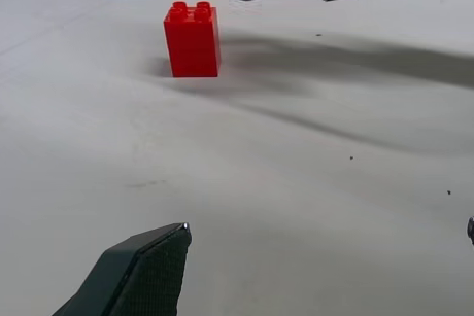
Quick question, how long is the red cube @ (193, 40) (inches)? Leave out the unit. 1.8
Looking at the red cube @ (193, 40), how wide is it (inches)? Leave out the unit. 1.3
